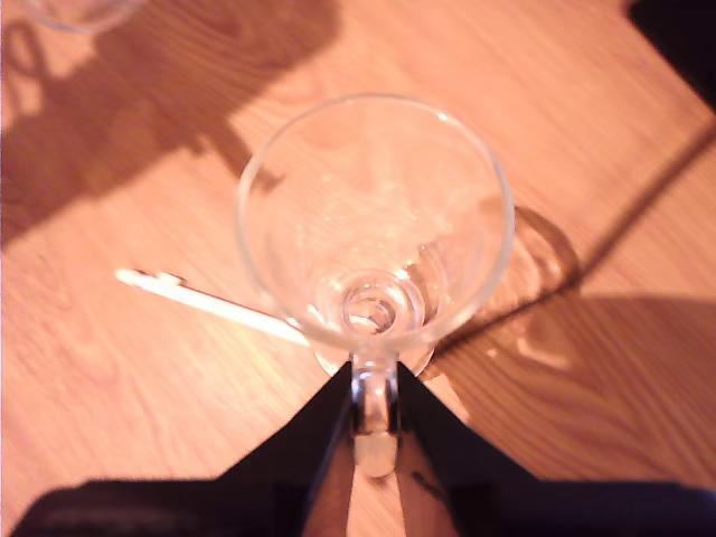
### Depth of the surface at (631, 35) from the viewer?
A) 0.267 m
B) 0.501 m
A

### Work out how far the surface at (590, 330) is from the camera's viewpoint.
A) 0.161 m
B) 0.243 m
B

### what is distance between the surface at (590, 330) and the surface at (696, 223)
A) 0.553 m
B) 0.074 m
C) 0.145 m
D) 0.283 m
B

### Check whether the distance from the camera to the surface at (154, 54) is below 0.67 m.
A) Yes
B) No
A

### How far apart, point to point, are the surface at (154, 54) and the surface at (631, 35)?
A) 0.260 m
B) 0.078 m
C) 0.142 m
A

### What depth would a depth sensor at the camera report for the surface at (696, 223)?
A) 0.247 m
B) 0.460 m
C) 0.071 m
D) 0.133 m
A

